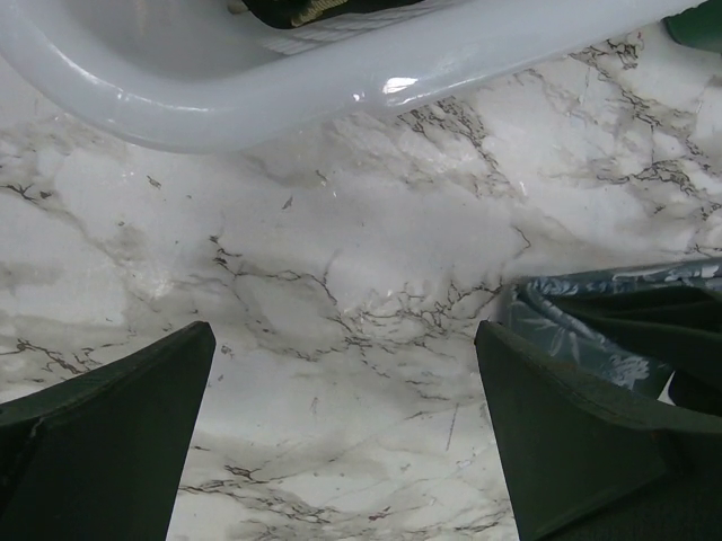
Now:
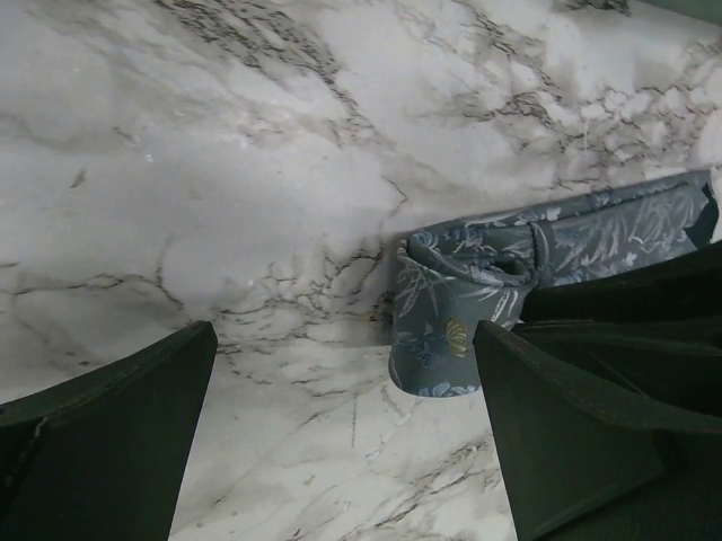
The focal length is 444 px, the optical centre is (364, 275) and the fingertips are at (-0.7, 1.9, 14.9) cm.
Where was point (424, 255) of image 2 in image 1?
[536, 296]
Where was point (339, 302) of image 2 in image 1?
[456, 323]
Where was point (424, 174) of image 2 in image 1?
[550, 226]
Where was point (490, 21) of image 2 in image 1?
[635, 96]
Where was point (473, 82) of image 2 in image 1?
[610, 150]
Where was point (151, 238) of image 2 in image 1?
[325, 250]
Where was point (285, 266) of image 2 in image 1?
[417, 286]
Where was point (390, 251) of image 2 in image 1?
[507, 288]
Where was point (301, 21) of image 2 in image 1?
[461, 99]
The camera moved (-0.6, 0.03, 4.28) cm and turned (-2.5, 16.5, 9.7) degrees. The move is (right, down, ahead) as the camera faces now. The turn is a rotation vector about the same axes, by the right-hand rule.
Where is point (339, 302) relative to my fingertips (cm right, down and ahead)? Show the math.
In image 1: (456, 323)
Lens distortion: small
With the camera's turn undone = (456, 323) rotated by (2.5, -16.5, -9.7) degrees = (332, 298)
Disparity in x = 332 − 339 = -7 px, too small to triangulate
Depth by eye ≈ 19.9 cm
Right of the camera = (x − centre x) × depth ÷ focal length = (339 − 364) × 19.9 ÷ 444 = -1.1 cm
Down from the camera = (y − centre y) × depth ÷ focal length = (302 − 275) × 19.9 ÷ 444 = 1.2 cm
From the fingertips = (right, down, depth) − fingertips = (-1.1, 1.2, 19.9) − (-0.7, 1.9, 14.9) = (-0.4, -0.7, 5.0) cm
Between the fingers? no
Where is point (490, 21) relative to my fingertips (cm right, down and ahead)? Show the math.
In image 1: (635, 96)
Lens distortion: small
With the camera's turn undone = (635, 96) rotated by (2.5, -16.5, -9.7) degrees = (455, 65)
Disparity in y = 65 − 21 = 44 px
Pixels from centre = 65 − 275 = -210 px
Depth = (focal length × move down − pixels from centre × move ahead) ÷ disparity = (444 × 0.03 − (-210) × 4.28) ÷ 44 = (13.32 − (-898.8)) ÷ 44 = 912.12 ÷ 44 = 20.7 cm
Right of the camera ≈ 5.9 cm
Down from the camera ≈ -12.0 cm
From the fingertips = (right, down, depth) − fingertips = (5.9, -12.0, 20.7) − (-0.7, 1.9, 14.9) = (6.6, -13.9, 5.8) cm
Between the fingers? no
